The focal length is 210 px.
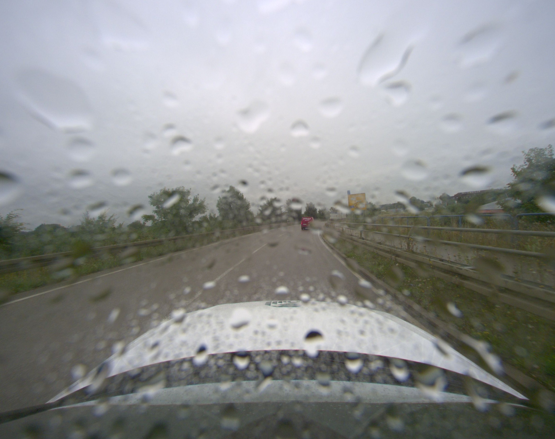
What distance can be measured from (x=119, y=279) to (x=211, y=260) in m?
3.13

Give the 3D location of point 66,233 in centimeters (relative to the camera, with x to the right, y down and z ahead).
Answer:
(-946, 59, 970)

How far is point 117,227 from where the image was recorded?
49.5ft

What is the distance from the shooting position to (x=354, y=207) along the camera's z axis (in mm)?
47673

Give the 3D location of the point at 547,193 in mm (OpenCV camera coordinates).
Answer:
(13036, -1240, 10163)

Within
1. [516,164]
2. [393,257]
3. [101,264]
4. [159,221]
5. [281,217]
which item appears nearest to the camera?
[393,257]

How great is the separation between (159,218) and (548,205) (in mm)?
25342

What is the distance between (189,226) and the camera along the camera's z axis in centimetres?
1909

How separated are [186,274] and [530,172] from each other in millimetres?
17550

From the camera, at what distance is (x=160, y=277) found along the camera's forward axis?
19.6 feet

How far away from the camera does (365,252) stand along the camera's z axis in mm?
7917

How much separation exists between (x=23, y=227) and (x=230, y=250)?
8.83 m

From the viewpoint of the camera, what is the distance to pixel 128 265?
7983 millimetres

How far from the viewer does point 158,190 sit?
1752cm

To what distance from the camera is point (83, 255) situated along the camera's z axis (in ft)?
22.5

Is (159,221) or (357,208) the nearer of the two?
(159,221)

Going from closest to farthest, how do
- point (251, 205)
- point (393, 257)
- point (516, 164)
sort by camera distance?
point (393, 257), point (516, 164), point (251, 205)

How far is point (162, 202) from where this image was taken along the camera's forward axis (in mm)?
18415

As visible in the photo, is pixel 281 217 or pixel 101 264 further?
pixel 281 217

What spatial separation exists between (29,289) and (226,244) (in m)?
9.04

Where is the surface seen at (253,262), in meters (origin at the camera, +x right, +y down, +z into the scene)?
(-0.85, 1.52, 7.63)

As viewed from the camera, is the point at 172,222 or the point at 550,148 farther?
the point at 172,222

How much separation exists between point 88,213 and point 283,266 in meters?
14.5
